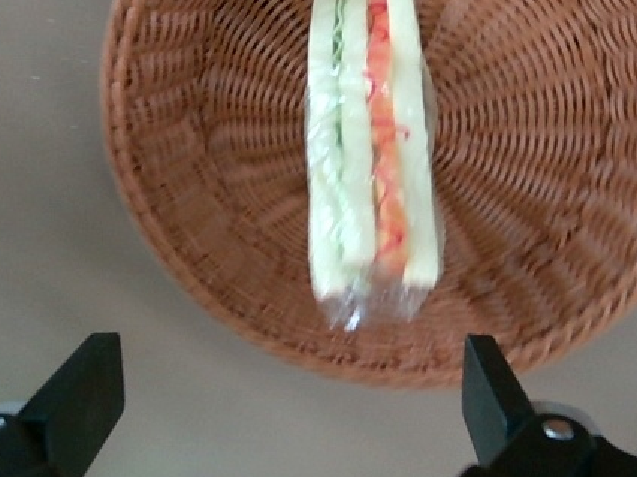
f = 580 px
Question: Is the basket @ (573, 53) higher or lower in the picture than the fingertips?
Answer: Higher.

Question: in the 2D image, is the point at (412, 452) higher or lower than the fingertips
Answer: Lower.

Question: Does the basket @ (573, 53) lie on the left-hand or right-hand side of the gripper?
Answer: Right.

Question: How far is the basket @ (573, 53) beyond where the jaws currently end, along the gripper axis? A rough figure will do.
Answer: 14 centimeters.

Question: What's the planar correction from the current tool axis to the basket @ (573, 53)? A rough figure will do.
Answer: Right 13 centimeters / up 8 centimeters.

